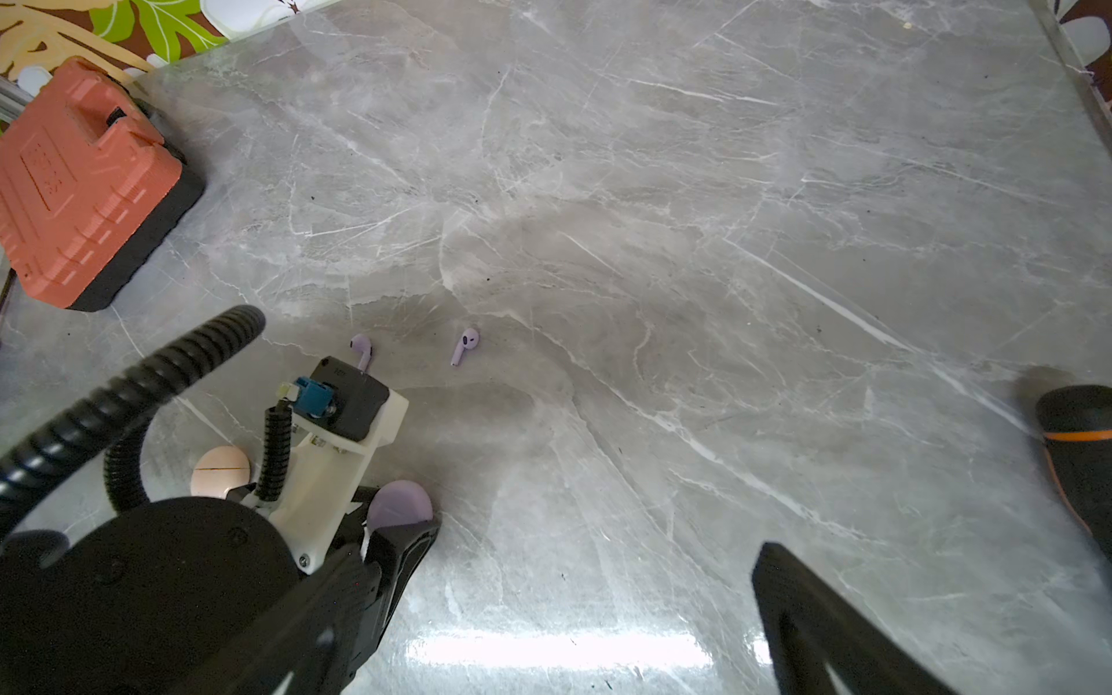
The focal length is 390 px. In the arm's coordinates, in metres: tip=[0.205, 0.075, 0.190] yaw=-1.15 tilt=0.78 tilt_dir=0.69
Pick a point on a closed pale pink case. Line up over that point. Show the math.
Closed pale pink case: at (220, 472)
Spot straight below the gripper: (624, 503)
Gap right in the picture: about -0.332 m
Gap up in the picture: about 0.016 m
Picture right, in the arm's axes = (cos(yaw), sin(yaw)) = (cos(-1.15), sin(-1.15)) = (0.408, -0.913)
Picture up, in the arm's axes = (-sin(yaw), cos(yaw)) = (0.913, 0.408)
Move = gap right * picture right + gap up * picture up = -0.332 * (0.408, -0.913) + 0.016 * (0.913, 0.408) = (-0.121, 0.310) m
Target = tip + move = (0.205, 0.075) + (-0.121, 0.310) = (0.084, 0.385) m
Length of the move = sqrt((-0.121)^2 + 0.310^2) = 0.333 m
Lined up before the move (within 0.02 m)? 0.333 >= 0.02, so no
